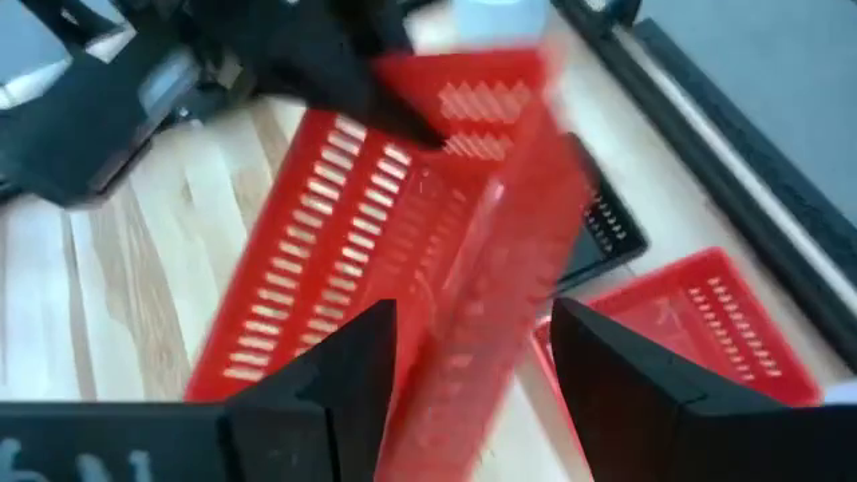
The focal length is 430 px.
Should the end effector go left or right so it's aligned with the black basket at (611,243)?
Right
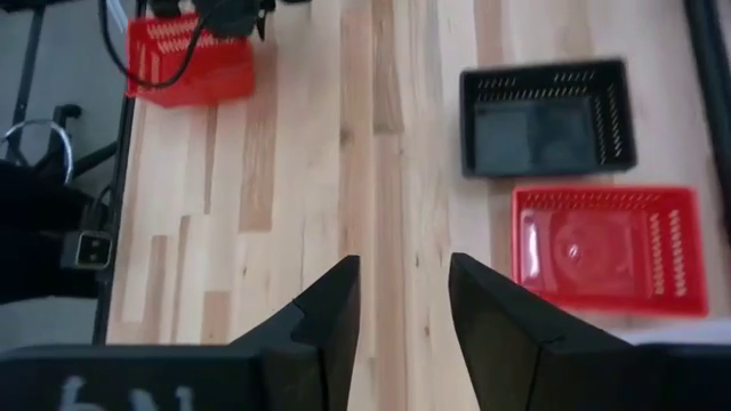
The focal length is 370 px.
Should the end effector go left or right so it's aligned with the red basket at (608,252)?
Right
